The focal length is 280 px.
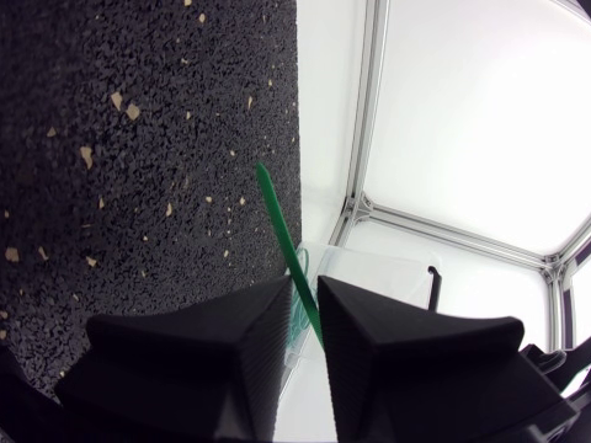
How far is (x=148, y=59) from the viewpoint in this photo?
7.6 centimetres

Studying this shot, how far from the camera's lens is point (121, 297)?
0.322ft

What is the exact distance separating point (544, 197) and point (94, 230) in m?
0.866

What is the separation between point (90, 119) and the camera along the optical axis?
65mm

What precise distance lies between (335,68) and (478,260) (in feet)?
2.386

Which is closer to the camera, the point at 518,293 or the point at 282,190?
the point at 282,190

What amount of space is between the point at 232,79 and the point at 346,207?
68.6 centimetres

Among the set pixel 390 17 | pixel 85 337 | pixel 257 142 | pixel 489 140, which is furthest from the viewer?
pixel 489 140

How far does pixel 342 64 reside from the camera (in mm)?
335

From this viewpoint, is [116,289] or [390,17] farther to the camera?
[390,17]

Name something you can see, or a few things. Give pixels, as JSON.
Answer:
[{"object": "strap", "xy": [273, 214]}]

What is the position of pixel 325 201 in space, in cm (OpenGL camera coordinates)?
(5.6, 3.8, -51.7)

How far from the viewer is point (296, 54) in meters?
0.181

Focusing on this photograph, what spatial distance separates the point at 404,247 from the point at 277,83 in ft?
2.300

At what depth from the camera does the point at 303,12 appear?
0.571 feet

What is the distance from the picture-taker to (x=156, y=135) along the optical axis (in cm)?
9.5

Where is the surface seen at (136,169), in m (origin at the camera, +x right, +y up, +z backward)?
(-0.059, 0.019, -0.091)

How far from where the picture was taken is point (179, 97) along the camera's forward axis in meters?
0.098
